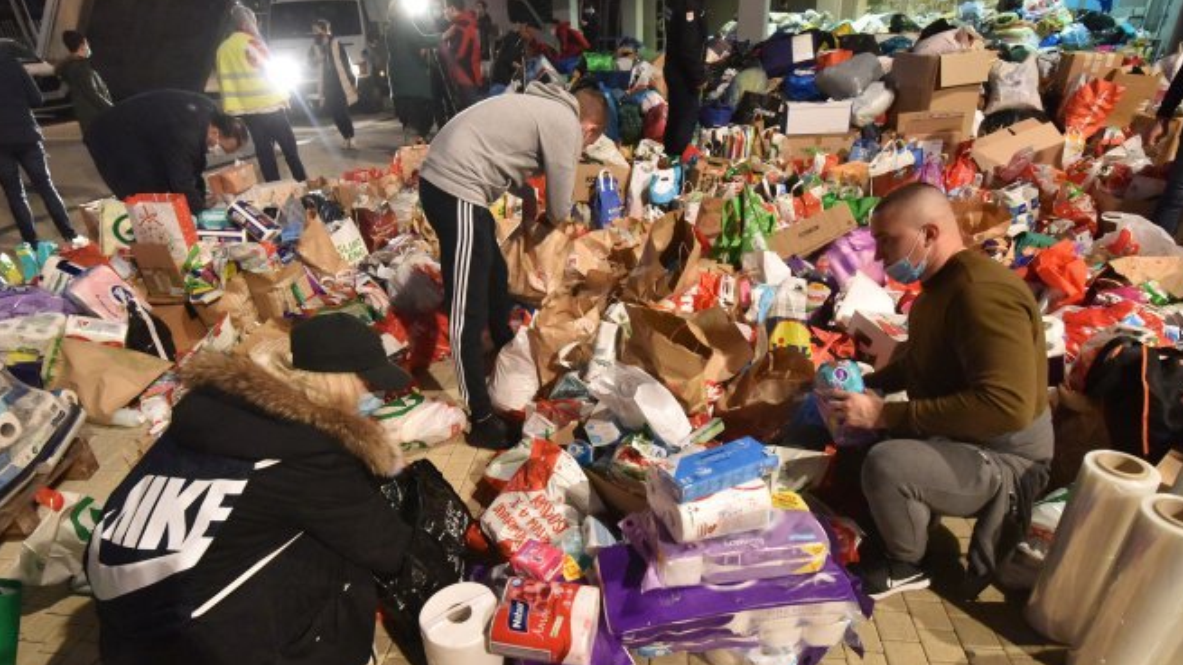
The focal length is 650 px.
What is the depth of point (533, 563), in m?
2.361
